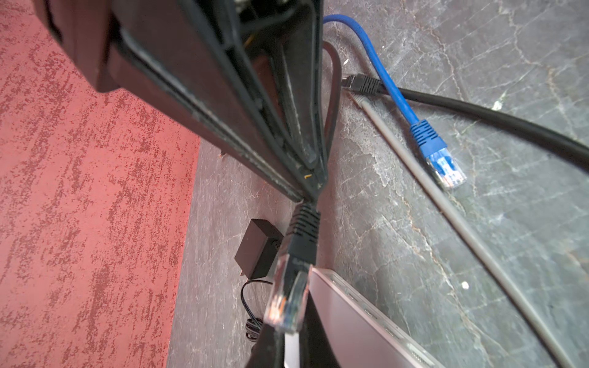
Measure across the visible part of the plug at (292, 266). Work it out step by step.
Actual size ~ 1.4 cm
Endpoints: (276, 263), (308, 270)
Size in the image = sqrt((308 - 276)**2 + (270 - 263)**2) = 33 px
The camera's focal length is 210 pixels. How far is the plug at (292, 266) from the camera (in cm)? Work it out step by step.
Depth = focal length * actual size / size in the image = 210 * 1.4 / 33 = 8.9 cm
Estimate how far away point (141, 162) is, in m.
0.468
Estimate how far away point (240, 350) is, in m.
0.235
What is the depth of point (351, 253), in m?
0.163
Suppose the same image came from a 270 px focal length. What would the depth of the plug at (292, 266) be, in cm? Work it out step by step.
Depth = focal length * actual size / size in the image = 270 * 1.4 / 33 = 11.5 cm
